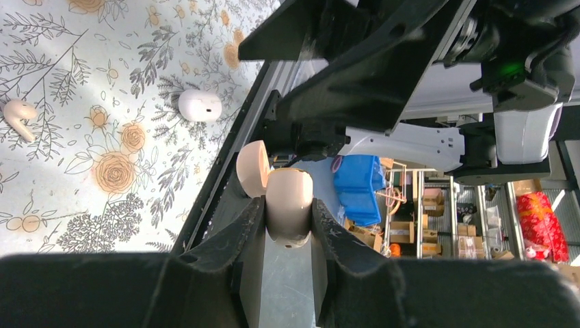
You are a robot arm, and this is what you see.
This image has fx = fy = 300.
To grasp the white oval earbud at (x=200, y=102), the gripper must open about 3.8 cm.
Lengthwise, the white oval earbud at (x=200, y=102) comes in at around 5.7 cm.
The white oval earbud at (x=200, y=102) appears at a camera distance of 36.2 cm.
